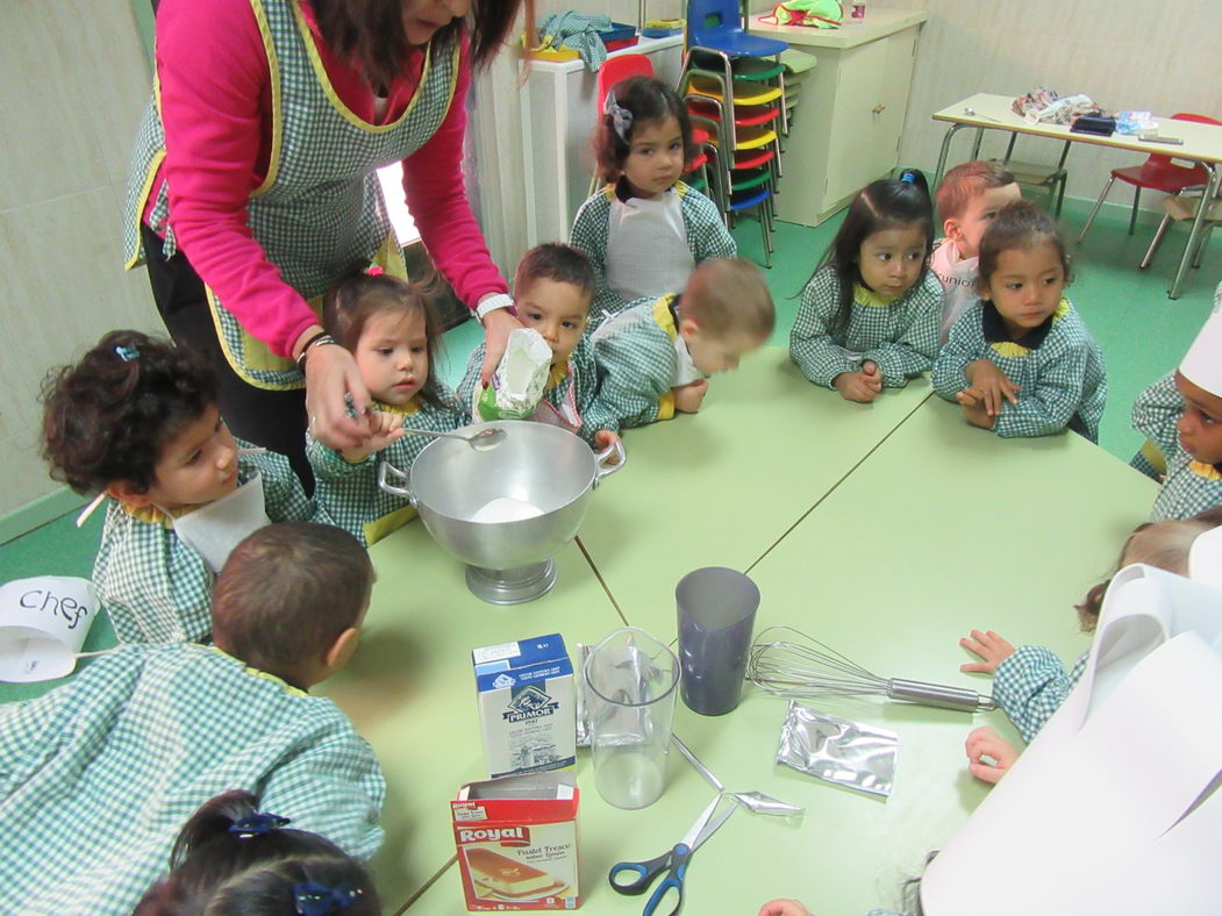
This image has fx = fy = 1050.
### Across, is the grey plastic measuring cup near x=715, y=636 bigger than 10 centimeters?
No

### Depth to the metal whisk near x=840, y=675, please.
Measured from the camera, the metal whisk near x=840, y=675 is 115 centimeters away.

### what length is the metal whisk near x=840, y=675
At its longest, the metal whisk near x=840, y=675 measures roughly 27 centimeters.

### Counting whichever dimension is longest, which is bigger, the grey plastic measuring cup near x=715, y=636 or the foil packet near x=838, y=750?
Judging true size, the larger of the grey plastic measuring cup near x=715, y=636 and the foil packet near x=838, y=750 is the grey plastic measuring cup.

